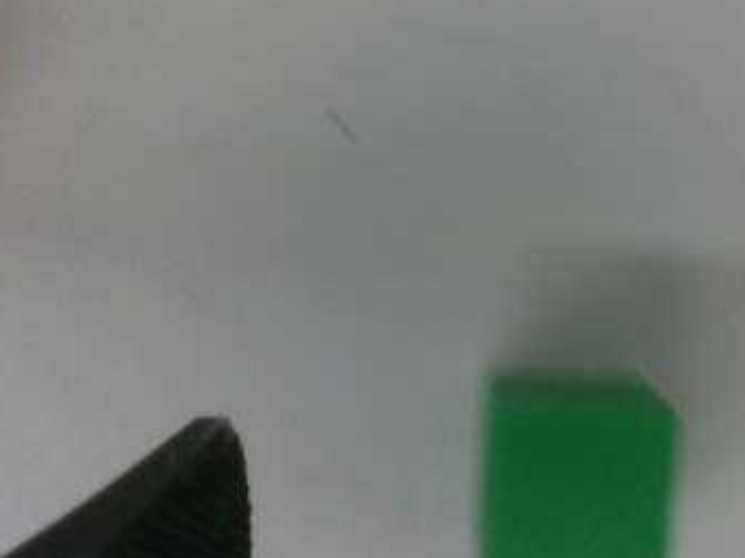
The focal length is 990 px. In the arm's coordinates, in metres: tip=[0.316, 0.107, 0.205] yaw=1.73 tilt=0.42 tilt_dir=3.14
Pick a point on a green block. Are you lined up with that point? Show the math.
Green block: at (579, 432)
Where the gripper would land: (474, 377)
Error right in the picture ≈ 0.024 m
Error up in the picture ≈ -0.010 m
Picture right, in the arm's axes = (cos(yaw), sin(yaw)) = (cos(1.73), sin(1.73)) = (-0.159, 0.987)
Picture up, in the arm's axes = (-sin(yaw), cos(yaw)) = (-0.987, -0.159)
Move = error right × picture right + error up × picture up = 0.024 × (-0.159, 0.987) + (-0.010) × (-0.987, -0.159) = (0.006, 0.025) m
New position = tip + move = (0.316, 0.107) + (0.006, 0.025) = (0.322, 0.132) m
Distance to move = √(0.006² + 0.025²) = 0.026 m
Lined up (within 0.02 m)? 0.026 ≥ 0.02, so no
